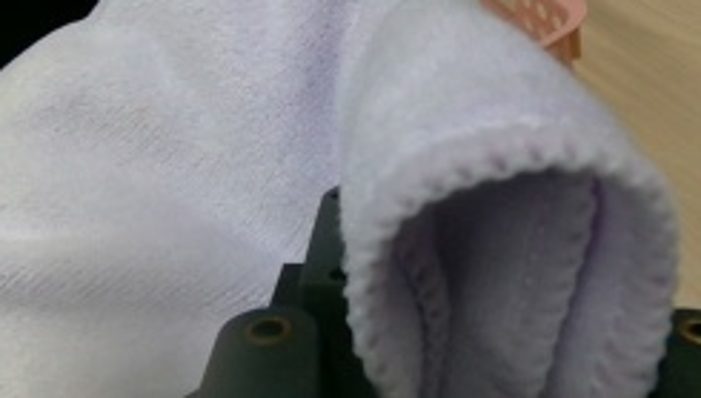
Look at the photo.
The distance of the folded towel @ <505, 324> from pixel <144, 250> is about 107 millimetres.
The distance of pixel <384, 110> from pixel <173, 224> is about 105 millimetres.
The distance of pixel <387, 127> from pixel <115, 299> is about 105 millimetres.
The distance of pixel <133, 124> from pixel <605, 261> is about 139 millimetres.
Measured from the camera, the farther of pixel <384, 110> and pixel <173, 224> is pixel <173, 224>.
